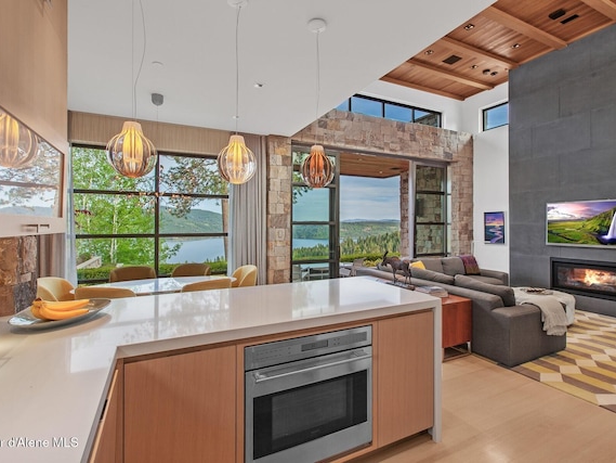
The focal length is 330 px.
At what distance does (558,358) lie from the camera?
3.28 metres

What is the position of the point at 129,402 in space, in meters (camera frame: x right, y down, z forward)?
(-0.67, 0.65, 1.25)

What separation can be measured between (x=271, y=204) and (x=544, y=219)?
465cm

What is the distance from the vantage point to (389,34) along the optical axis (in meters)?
2.59

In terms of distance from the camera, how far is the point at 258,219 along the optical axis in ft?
18.0

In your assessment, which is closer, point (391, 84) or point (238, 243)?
point (238, 243)

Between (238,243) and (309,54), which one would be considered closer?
(309,54)

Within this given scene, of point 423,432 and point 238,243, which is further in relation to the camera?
point 238,243

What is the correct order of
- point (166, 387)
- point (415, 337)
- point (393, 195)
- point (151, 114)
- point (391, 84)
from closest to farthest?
point (166, 387)
point (415, 337)
point (151, 114)
point (391, 84)
point (393, 195)

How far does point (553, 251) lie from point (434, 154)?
2.99 meters

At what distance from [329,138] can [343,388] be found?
4.97 m

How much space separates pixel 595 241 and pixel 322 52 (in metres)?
4.89

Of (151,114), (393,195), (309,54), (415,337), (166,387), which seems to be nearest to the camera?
(166,387)

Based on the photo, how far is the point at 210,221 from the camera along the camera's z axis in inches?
218

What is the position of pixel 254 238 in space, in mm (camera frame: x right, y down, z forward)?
(-883, 108, 5494)

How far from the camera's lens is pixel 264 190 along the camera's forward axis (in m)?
5.55

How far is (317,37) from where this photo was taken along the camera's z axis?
2653 mm

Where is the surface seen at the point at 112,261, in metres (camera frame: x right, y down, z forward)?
(-2.94, 0.45, 4.98)

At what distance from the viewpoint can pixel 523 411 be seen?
2.37m

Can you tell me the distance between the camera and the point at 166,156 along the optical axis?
525 centimetres

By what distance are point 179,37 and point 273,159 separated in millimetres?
2978

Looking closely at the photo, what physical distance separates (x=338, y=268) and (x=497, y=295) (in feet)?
10.7

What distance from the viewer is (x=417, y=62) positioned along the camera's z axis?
6.12 metres
